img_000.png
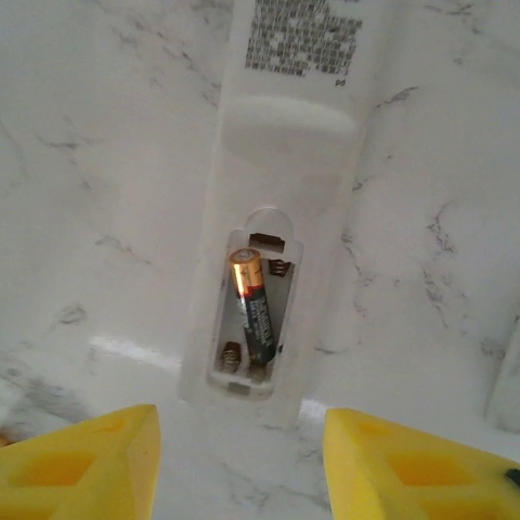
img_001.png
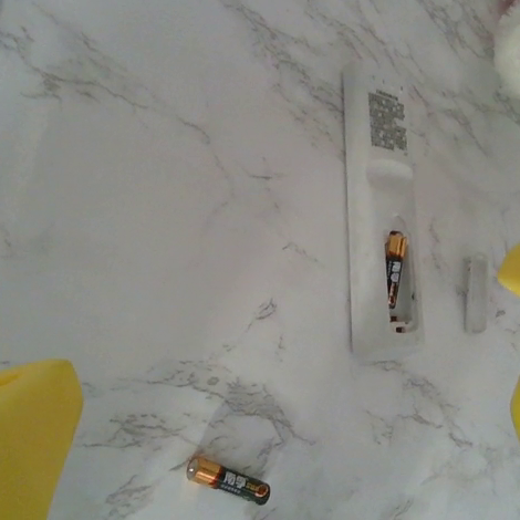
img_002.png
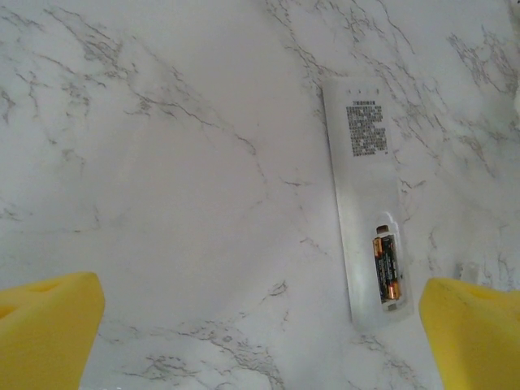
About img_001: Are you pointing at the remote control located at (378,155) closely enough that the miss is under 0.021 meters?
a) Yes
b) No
b)
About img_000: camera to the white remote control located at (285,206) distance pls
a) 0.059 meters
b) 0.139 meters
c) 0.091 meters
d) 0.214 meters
b)
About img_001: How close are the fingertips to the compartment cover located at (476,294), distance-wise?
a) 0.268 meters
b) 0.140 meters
a)
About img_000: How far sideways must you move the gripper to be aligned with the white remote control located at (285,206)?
right: 0.014 meters
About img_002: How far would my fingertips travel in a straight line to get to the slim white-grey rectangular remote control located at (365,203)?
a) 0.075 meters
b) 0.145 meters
b)
